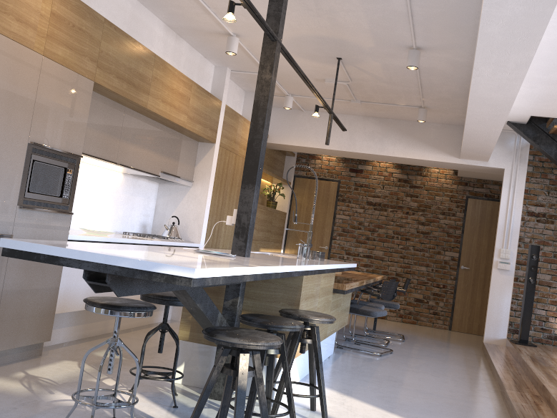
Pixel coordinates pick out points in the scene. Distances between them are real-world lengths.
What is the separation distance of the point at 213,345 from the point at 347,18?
273 cm

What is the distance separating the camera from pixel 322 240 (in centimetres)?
1041

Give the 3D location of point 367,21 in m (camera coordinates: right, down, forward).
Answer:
(0.71, -1.50, 5.01)

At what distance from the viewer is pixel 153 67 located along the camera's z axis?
18.1 feet

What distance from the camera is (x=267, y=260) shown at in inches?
161

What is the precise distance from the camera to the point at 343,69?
6444mm

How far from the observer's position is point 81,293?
498 cm

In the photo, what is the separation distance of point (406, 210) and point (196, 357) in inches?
254

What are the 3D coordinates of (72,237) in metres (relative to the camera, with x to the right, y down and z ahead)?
(-1.49, 0.20, 4.68)

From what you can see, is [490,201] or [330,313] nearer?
[330,313]

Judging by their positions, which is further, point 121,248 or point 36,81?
point 36,81

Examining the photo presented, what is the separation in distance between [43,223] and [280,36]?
2.01 metres

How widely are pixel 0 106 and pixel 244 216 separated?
1573mm

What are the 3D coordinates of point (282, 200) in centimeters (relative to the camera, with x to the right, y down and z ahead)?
(6, -14, 1054)

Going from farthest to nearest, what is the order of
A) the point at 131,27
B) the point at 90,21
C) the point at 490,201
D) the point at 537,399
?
the point at 490,201, the point at 131,27, the point at 537,399, the point at 90,21

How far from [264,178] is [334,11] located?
17.0ft

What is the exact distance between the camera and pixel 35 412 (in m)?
3.34

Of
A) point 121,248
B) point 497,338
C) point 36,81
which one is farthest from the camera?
point 497,338

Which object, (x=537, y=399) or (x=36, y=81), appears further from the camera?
(x=537, y=399)

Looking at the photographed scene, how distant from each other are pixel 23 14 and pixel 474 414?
401 cm

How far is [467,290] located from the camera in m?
9.77

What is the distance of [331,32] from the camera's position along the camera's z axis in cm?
542

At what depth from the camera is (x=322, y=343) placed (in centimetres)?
565
